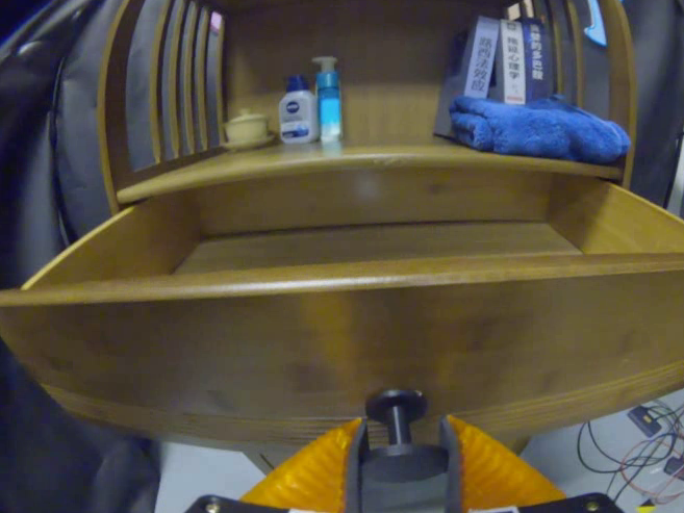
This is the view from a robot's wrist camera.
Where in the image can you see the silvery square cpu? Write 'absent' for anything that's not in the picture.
absent

Work out how far the point at (323, 509) is from the camera's viewpoint. [millimetres]
70 millimeters.

Estimate how far from the lens the drawer knob is. [millimetres]
Write 'absent' for anything that's not in the picture.
It's roughly 130 millimeters from the lens.

Distance of the point at (441, 354) from camera < 70 millimeters?
No.

